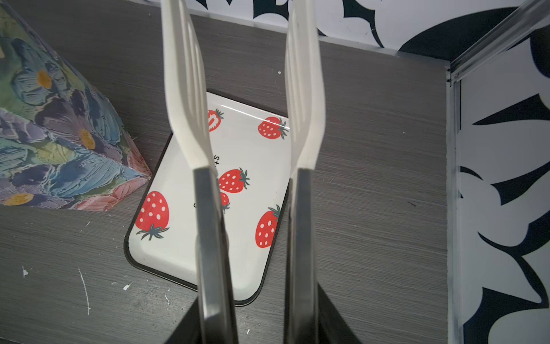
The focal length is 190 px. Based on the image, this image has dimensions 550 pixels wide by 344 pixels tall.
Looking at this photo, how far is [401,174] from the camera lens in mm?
402

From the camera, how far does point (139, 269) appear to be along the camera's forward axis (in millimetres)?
360

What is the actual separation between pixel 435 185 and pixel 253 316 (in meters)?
0.44

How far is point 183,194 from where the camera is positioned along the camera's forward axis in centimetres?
38.3

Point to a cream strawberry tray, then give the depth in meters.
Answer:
(179, 253), 0.362 meters

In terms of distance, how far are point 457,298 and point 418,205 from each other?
0.601 feet

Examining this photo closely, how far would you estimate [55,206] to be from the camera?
285 mm

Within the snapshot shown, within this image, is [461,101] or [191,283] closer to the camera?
[191,283]

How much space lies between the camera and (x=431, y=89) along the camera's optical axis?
439mm

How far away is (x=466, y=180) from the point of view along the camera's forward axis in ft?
1.37

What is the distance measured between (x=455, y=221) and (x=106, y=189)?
67.0 cm

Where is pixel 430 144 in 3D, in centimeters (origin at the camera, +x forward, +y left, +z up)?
(41.4, -35.9, 5.7)

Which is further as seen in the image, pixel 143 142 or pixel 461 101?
pixel 461 101

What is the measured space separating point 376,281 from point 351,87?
0.38 meters

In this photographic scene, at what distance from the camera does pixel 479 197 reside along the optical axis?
0.39 m

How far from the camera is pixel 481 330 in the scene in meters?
0.35

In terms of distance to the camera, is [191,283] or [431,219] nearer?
[191,283]

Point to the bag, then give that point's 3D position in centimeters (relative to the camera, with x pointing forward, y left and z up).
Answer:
[53,133], at (21.2, 23.3, 4.1)

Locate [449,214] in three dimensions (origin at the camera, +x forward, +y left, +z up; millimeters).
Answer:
(385, -369, -76)
